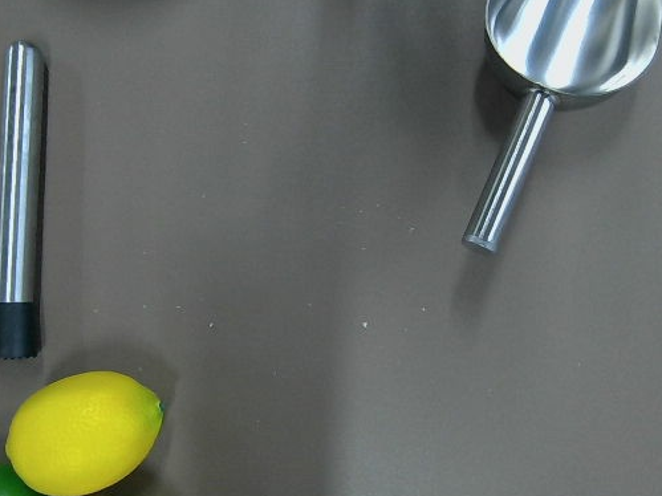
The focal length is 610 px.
What distance is there between point <275, 295> and point <169, 211> (mm)? Return JSON. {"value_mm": 89}
Given 300 millimetres, is point <169, 211> nearer the camera than that? Return JSON. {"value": false}
How far from the camera would you say point <275, 295> is (mm)? Return JSON. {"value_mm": 388}
What's the camera's distance to point <576, 467> (mm)? Return JSON. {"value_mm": 366}
What's the camera depth reading for point <48, 257> (mm)? Return JSON. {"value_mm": 402}
